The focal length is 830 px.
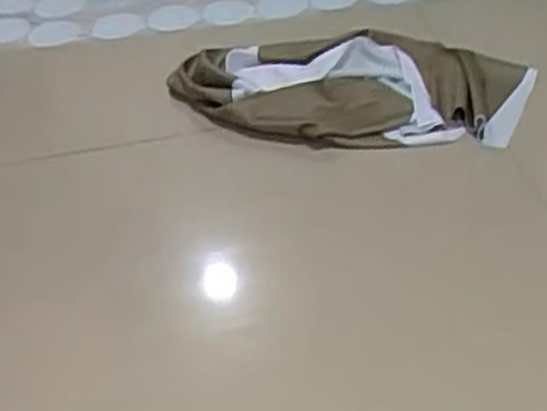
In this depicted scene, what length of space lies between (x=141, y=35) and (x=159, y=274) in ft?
0.94

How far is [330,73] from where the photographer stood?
0.88 meters

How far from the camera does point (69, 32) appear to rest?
1.06m

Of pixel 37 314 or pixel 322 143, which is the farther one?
pixel 37 314

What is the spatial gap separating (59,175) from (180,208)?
137mm

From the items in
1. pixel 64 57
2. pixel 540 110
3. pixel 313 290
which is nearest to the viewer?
pixel 540 110

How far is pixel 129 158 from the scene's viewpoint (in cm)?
86.0

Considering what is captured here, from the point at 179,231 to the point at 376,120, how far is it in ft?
0.84

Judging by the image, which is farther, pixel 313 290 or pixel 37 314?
pixel 37 314

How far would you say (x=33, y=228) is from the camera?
1.00 meters

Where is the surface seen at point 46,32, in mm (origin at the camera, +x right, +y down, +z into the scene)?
(-286, -218, 1072)

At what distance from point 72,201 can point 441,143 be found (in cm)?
42.1

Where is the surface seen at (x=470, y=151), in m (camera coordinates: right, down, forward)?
(0.191, -0.052, 0.796)

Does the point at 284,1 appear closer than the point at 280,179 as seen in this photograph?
No

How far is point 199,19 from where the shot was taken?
1.01 m

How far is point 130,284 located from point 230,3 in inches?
14.88

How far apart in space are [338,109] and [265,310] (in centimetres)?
25.9

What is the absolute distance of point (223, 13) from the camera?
107.0 centimetres

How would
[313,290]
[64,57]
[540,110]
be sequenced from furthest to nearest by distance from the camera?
[64,57], [313,290], [540,110]

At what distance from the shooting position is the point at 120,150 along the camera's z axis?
0.85 m

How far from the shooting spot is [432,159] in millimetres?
802

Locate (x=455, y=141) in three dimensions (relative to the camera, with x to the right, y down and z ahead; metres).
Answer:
(0.177, -0.062, 0.802)

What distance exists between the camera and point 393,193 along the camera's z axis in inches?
31.70
